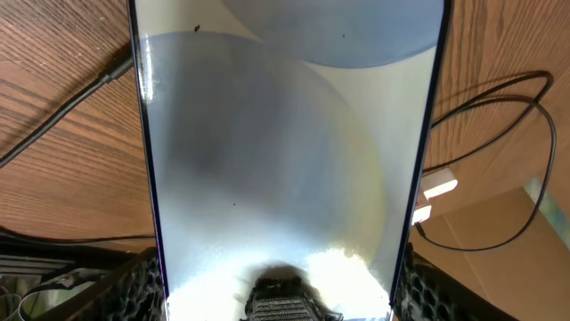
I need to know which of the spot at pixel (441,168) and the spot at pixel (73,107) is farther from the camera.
The spot at pixel (441,168).
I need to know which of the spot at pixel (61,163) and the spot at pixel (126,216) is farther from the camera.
The spot at pixel (126,216).
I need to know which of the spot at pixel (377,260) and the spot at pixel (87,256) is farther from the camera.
The spot at pixel (87,256).
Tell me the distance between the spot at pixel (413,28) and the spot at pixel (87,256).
About 0.433 m.
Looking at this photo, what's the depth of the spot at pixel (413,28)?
About 0.066 m.
